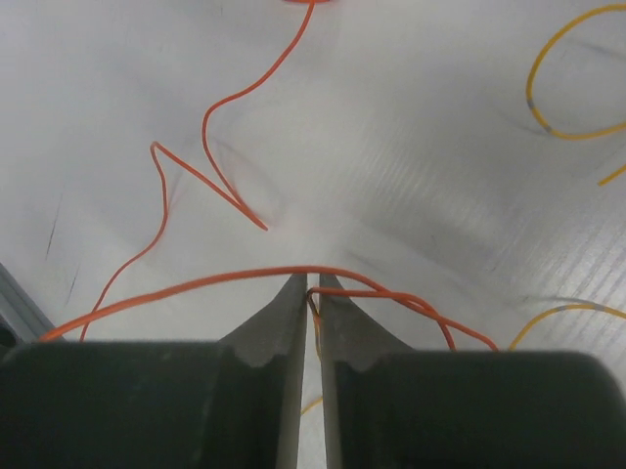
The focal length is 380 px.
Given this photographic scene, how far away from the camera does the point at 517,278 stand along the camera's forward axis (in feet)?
0.489

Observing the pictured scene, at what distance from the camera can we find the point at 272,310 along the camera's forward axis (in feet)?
0.340

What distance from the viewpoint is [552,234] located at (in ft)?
0.472

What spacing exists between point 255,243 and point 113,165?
0.121 meters

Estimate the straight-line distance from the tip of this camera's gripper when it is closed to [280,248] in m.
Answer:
0.051

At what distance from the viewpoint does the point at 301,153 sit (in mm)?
188

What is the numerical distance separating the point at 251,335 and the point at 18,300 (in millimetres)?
327

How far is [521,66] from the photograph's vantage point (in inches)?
5.80

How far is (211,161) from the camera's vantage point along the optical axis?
0.213 meters

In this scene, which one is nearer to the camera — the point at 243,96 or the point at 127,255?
the point at 243,96

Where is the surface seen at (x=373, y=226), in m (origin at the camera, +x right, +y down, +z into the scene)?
(0.024, -0.003, 0.174)

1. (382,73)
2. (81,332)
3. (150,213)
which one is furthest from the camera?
(81,332)

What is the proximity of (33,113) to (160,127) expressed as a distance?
0.443ft

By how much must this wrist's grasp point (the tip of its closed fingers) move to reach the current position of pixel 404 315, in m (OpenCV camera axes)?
(0.039, 0.019, 0.020)

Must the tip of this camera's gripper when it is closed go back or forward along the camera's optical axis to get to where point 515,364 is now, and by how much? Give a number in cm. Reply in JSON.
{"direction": "back", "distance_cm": 11.5}

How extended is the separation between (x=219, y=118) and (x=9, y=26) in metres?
0.220

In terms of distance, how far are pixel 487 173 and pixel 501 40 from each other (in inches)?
2.02

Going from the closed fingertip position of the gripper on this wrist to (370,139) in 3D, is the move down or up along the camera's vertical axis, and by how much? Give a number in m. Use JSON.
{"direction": "up", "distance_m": 0.059}

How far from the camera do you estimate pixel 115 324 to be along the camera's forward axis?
25.8cm

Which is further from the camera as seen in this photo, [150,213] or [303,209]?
[150,213]

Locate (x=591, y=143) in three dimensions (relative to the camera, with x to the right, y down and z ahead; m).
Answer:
(0.098, -0.032, 0.138)

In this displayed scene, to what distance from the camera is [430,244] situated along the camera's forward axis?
16.3 cm

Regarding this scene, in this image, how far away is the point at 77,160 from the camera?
0.870 feet

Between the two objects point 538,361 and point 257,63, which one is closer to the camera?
point 538,361

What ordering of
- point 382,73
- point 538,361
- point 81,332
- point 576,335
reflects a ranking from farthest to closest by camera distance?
point 81,332, point 382,73, point 576,335, point 538,361

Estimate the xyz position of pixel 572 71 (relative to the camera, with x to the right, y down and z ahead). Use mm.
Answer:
(92, -58, 140)

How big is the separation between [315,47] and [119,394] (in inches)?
7.20
